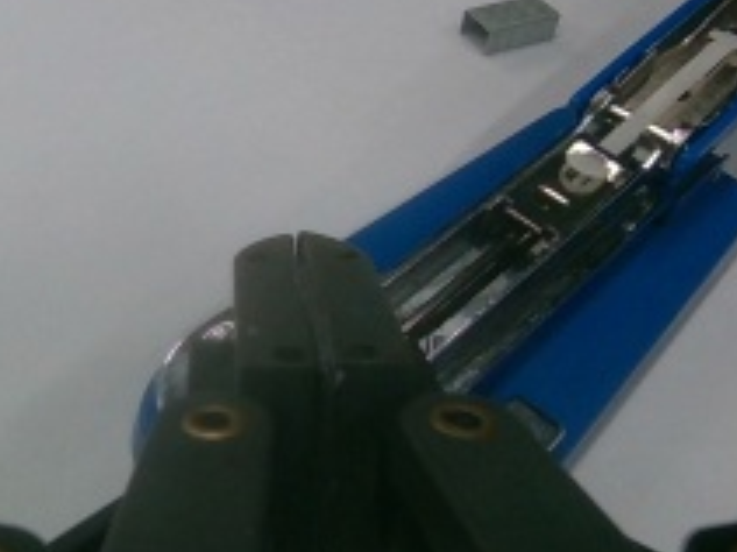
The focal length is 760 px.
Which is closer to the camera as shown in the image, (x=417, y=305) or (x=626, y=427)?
(x=417, y=305)

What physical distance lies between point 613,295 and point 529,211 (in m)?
0.03

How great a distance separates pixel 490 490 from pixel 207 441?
24mm

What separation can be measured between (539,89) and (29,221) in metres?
0.14

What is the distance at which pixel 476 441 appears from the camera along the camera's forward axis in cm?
7.1

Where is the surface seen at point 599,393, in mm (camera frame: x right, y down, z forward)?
(38, 20, 139)

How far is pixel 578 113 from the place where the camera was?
158 millimetres

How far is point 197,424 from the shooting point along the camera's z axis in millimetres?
70

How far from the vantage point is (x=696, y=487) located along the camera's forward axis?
140 mm

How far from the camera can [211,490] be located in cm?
6.1

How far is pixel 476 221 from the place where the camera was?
131 millimetres

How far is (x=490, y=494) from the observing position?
64 millimetres

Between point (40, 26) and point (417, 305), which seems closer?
point (417, 305)

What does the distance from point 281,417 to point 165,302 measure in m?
0.08

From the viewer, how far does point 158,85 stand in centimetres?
19.7

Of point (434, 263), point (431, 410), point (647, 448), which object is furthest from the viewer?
point (647, 448)

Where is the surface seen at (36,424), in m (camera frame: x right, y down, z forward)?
(-0.059, 0.027, 0.128)

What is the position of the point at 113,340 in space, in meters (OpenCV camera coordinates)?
(-0.050, 0.013, 0.142)

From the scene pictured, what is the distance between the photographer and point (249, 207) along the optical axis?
0.17 m

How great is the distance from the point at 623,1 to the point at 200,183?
15.1 cm

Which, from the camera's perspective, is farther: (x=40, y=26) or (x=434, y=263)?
(x=40, y=26)

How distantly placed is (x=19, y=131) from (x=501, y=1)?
0.15 m

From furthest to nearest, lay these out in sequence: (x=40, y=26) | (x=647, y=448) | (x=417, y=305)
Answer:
(x=40, y=26)
(x=647, y=448)
(x=417, y=305)
